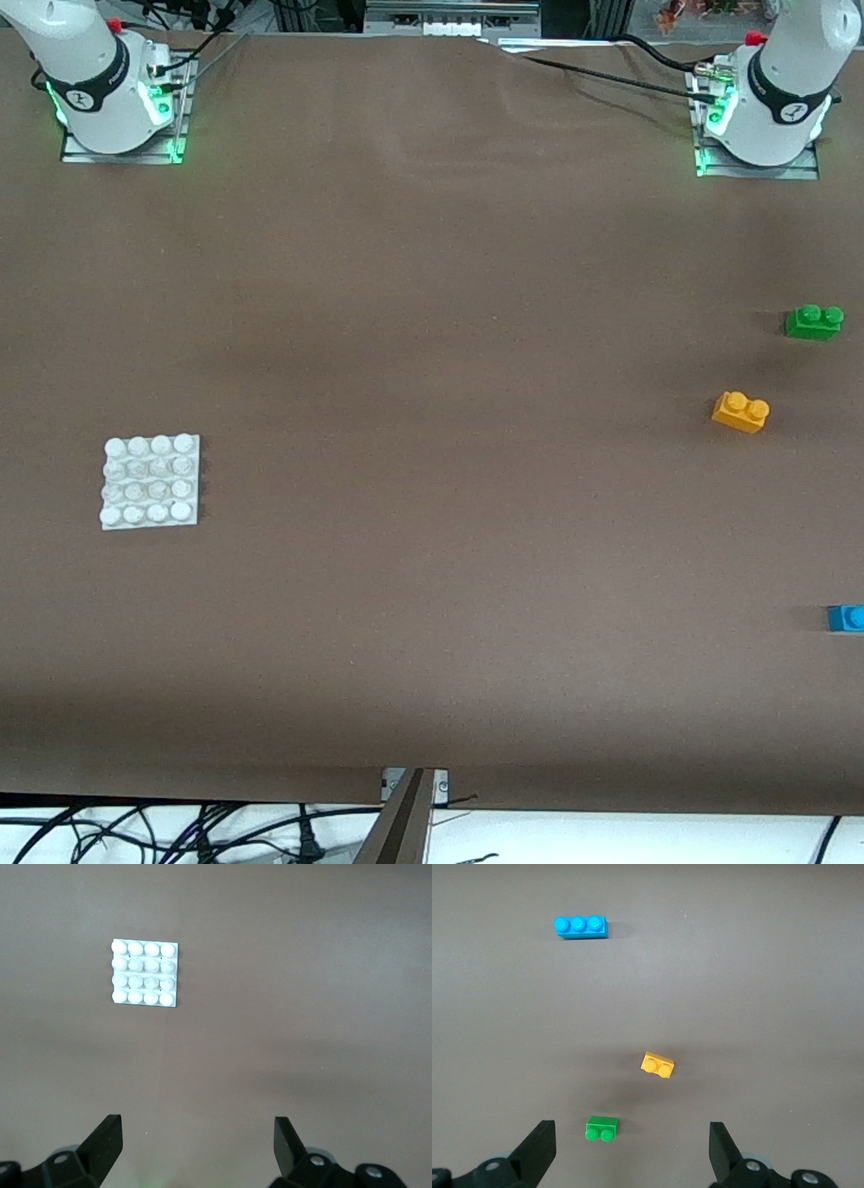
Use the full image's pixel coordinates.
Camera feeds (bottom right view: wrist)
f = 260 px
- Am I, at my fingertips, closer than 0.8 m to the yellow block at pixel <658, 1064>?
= yes
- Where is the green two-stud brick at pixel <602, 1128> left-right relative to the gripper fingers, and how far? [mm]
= left: 90
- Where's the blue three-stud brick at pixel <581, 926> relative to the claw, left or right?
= left
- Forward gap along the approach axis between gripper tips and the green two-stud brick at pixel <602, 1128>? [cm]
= 36.8
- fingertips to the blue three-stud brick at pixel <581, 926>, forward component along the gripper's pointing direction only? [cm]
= 33.9
